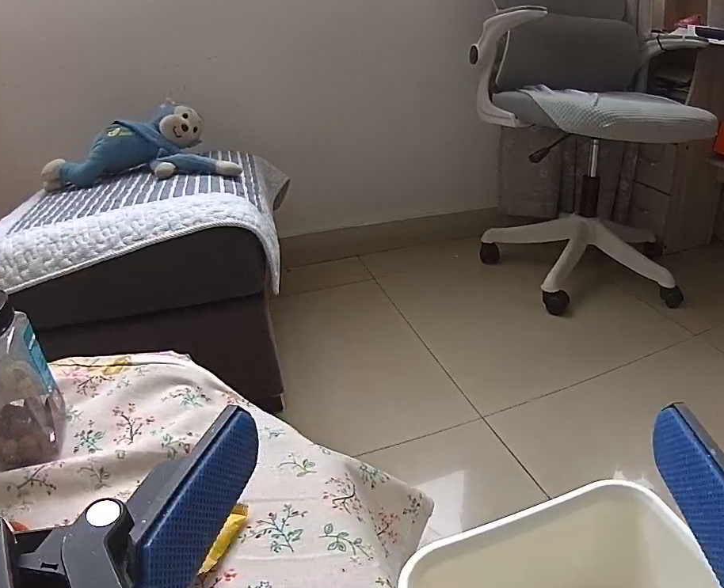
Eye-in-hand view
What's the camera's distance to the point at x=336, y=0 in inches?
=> about 44.0 inches
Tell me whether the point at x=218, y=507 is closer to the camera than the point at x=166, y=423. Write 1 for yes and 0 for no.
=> 1
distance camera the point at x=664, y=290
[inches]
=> about 41.6 inches
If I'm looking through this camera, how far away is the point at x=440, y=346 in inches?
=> about 39.9 inches
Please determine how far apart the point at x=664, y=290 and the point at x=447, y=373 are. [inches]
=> about 24.5 inches
